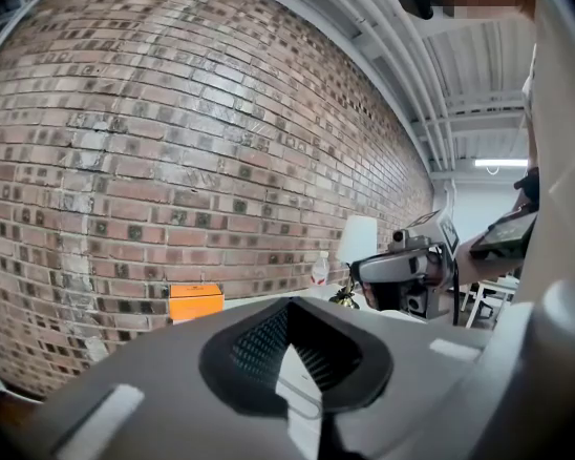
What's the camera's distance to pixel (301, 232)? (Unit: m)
Depth: 0.717m.
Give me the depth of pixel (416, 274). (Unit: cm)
Around 17.1cm.
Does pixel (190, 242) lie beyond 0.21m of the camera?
Yes
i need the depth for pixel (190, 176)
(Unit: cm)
It's 43.0cm away.
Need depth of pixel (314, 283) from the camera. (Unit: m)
Estimated at 0.589m.
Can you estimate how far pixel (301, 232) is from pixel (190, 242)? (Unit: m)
approx 0.456m
